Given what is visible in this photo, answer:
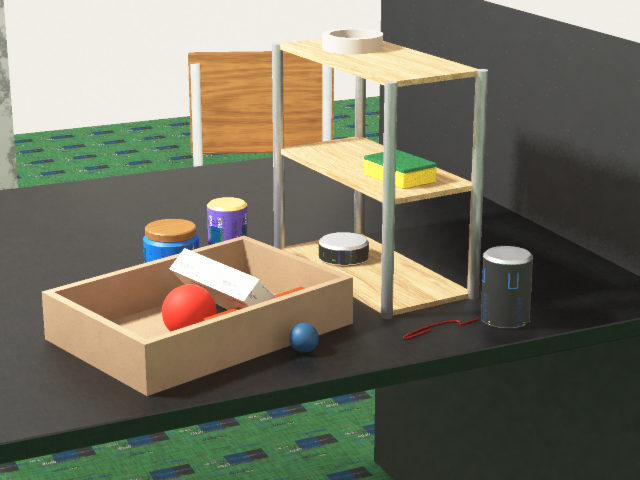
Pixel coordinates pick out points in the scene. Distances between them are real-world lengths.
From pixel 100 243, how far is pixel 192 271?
0.425m

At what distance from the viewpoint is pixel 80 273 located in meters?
2.246

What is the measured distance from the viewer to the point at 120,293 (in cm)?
204.2

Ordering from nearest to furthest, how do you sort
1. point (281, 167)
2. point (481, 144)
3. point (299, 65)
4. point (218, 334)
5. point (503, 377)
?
point (218, 334) < point (481, 144) < point (281, 167) < point (503, 377) < point (299, 65)

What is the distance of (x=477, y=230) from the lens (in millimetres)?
2098

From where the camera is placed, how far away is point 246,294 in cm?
192.8

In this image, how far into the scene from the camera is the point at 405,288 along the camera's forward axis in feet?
7.079

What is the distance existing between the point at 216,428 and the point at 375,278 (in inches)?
55.02

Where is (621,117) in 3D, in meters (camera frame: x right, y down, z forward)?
(0.499, -0.203, 2.221)

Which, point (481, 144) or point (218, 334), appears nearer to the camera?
point (218, 334)

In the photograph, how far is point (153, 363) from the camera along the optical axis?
179.5 cm

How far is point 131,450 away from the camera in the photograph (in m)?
3.368

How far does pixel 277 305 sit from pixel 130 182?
0.913m

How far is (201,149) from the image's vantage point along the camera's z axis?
392.7cm

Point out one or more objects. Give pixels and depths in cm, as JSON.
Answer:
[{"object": "box", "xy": [220, 281], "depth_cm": 197.3}, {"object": "sponge", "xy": [405, 169], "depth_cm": 204.9}]

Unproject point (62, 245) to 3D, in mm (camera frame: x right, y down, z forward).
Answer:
(-457, 10, 2381)

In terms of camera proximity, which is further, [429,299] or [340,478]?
[340,478]

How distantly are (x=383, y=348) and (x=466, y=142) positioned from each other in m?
0.846
